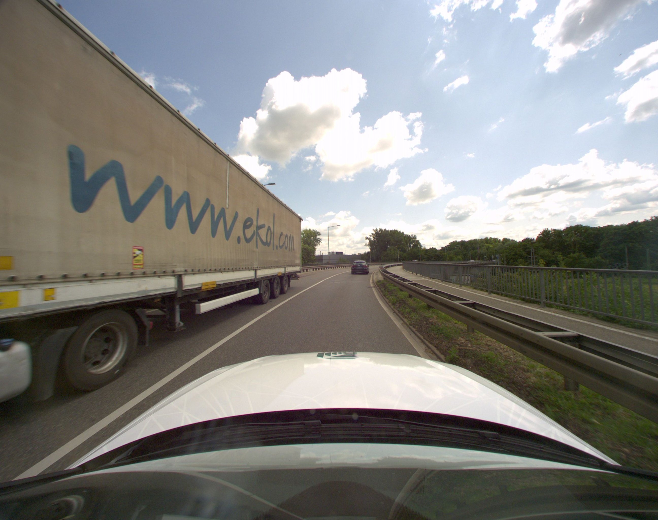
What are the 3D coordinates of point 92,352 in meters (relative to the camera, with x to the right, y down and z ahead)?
(-2.71, 1.05, 2.77)

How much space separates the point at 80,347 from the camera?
2.65 meters

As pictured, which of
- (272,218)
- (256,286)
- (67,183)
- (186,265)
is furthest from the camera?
(272,218)

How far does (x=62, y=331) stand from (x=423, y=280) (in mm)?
13919

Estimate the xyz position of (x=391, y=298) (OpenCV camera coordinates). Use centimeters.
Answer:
(208, 142, 890)

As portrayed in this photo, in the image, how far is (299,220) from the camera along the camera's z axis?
14032 mm

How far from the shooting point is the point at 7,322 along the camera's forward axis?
2.14 meters

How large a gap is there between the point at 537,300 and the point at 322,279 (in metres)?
14.1

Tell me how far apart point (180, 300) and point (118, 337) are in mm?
1876

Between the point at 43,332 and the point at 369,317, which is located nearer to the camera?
the point at 43,332

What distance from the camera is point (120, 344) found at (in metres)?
3.12

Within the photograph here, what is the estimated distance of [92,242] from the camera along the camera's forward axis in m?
2.84

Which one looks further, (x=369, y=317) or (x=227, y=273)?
(x=369, y=317)

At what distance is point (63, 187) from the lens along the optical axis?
2.57m

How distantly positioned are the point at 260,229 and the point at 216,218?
2607mm

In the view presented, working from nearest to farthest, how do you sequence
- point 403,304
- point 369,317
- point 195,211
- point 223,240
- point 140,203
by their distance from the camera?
point 140,203 → point 195,211 → point 223,240 → point 369,317 → point 403,304

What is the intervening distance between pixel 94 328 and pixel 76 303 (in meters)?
0.53

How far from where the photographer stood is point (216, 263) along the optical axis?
17.7 ft

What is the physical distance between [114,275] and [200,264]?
1765 mm

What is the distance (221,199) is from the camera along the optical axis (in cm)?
571

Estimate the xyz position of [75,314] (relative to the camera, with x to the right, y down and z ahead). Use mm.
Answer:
(-2754, 590, 2623)

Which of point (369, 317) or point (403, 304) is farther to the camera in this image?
point (403, 304)

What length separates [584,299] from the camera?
17.5 ft
